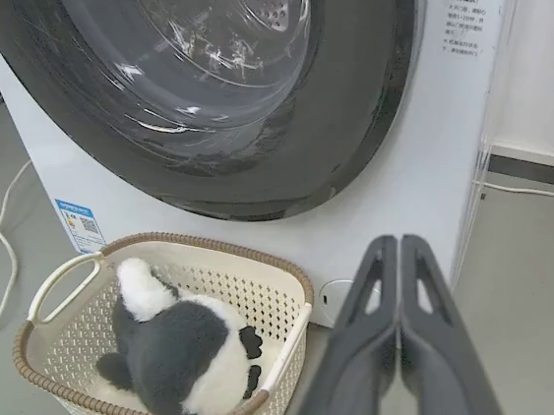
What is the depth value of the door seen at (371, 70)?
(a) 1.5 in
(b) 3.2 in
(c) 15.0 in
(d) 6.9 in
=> (c)
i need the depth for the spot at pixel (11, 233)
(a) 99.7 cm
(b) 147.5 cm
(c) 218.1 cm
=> (a)
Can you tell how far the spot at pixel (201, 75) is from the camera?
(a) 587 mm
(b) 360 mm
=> (a)
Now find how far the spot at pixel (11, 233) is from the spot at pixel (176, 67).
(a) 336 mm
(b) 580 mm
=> (b)
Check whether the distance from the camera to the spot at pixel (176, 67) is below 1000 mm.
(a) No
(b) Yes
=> (b)
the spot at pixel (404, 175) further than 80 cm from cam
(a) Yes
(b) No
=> (b)
